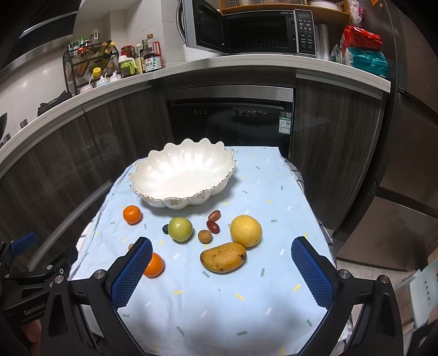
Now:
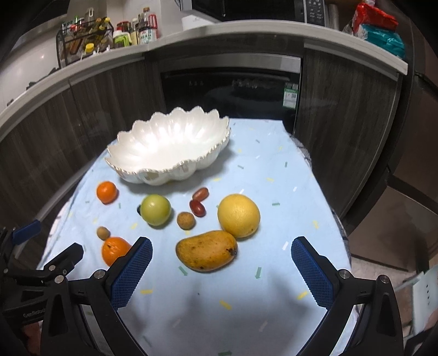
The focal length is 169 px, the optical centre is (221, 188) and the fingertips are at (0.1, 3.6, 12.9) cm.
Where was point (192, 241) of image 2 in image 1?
[213, 251]
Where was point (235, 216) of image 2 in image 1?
[244, 231]
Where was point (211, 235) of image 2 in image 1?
[227, 246]
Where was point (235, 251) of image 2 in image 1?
[245, 257]
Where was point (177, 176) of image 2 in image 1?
[196, 202]
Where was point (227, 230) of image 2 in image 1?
[238, 242]
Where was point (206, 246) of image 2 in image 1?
[224, 254]
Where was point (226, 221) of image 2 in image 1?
[237, 235]
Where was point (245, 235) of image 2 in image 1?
[251, 245]
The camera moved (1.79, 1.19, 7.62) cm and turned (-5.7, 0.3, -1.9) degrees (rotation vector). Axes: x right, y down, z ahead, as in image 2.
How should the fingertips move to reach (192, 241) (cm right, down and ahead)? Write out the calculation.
Same point in image 1: (213, 251)
Lens distortion: small
With the camera's turn undone = (213, 251) rotated by (5.7, -0.3, 1.9) degrees = (211, 232)
Parallax in x = 211 − 192 = 19 px
Pixels from centre = 211 − 221 = -10 px
Depth = (focal length × move right − pixels from centre × move ahead) ÷ parallax = (169 × 1.79 − (-10) × 7.62) ÷ 19 = (302.51 − (-76.2)) ÷ 19 = 378.71 ÷ 19 = 19.9 cm
Right of the camera ≈ -3.5 cm
Down from the camera ≈ 6.4 cm
From the fingertips = (right, down, depth) − fingertips = (-3.5, 6.4, 19.9) − (0.1, 3.6, 12.9) = (-3.6, 2.8, 7.0) cm
If I closed now, would that point be between the fingertips? no
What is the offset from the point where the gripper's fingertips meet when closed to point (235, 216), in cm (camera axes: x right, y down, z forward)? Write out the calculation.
Same point in image 1: (244, 231)
Lens distortion: small
With the camera's turn undone = (244, 231) rotated by (5.7, -0.3, 1.9) degrees = (242, 214)
Parallax in x = 242 − 235 = 7 px, too small to triangulate
Depth by eye ≈ 19.9 cm
Right of the camera = (x − centre x) × depth ÷ focal length = (235 − 221) × 19.9 ÷ 169 = 1.6 cm
Down from the camera = (y − centre y) × depth ÷ focal length = (216 − 188) × 19.9 ÷ 169 = 3.3 cm
From the fingertips = (right, down, depth) − fingertips = (1.6, 3.3, 19.9) − (0.1, 3.6, 12.9) = (1.5, -0.3, 7.0) cm
If I closed now, would that point be between the fingertips? no
